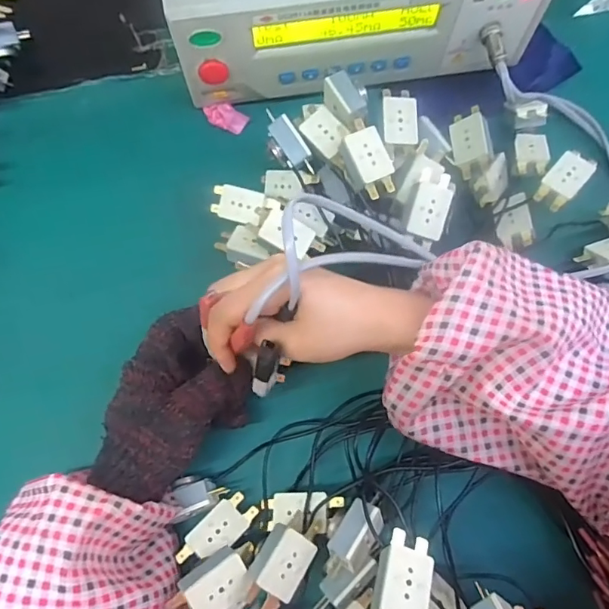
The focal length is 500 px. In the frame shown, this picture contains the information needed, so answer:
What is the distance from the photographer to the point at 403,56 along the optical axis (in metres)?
0.450

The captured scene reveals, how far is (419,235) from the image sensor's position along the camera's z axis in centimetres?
37.3

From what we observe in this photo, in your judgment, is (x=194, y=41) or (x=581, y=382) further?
(x=194, y=41)

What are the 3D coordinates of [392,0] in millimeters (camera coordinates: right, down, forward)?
(66, -228, 395)

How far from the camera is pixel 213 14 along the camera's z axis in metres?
0.375

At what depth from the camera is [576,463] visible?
0.283 m

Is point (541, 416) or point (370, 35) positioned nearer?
point (541, 416)

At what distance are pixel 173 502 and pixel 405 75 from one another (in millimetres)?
407

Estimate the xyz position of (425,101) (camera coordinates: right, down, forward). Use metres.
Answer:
(0.116, -0.191, 0.489)

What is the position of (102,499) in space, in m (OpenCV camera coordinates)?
(-0.118, 0.114, 0.289)

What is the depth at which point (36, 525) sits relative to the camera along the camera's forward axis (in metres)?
0.278

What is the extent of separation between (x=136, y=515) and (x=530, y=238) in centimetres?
35.1

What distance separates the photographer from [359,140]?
1.249 feet

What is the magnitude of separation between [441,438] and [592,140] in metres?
0.324

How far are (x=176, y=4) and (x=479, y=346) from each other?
32.1 cm

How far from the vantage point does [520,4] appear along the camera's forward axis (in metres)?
0.417

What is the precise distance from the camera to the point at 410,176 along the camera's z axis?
1.276 ft

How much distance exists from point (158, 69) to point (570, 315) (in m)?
0.426

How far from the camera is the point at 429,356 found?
27.9 centimetres

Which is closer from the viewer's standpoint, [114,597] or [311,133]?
[114,597]

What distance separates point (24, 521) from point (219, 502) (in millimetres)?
120

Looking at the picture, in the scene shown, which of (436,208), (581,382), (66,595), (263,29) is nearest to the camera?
(66,595)

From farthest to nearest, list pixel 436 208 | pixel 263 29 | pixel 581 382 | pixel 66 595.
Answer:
pixel 263 29 → pixel 436 208 → pixel 581 382 → pixel 66 595
